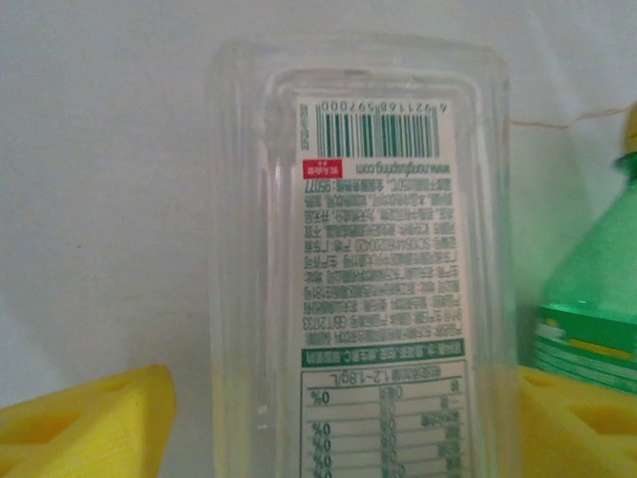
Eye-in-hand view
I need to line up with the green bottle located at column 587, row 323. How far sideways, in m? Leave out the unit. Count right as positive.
+0.057
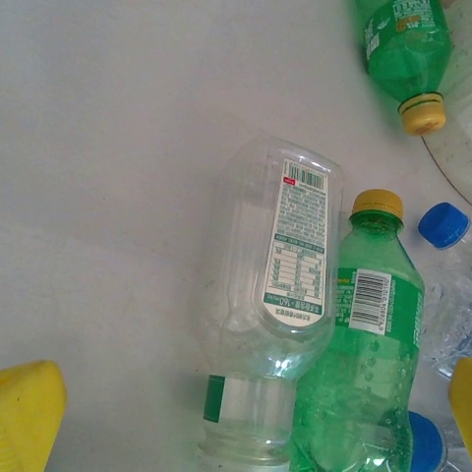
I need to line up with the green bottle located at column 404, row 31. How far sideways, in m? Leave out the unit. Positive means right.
+0.110
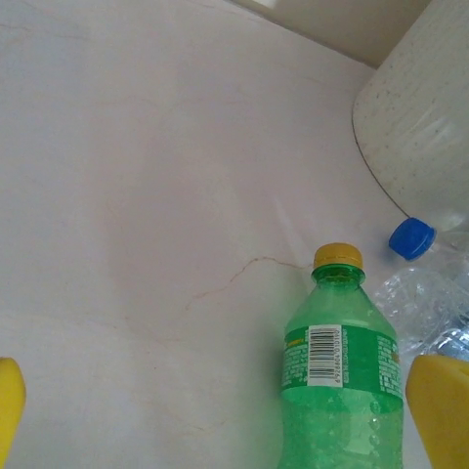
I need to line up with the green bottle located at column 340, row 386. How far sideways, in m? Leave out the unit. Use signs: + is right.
+0.059
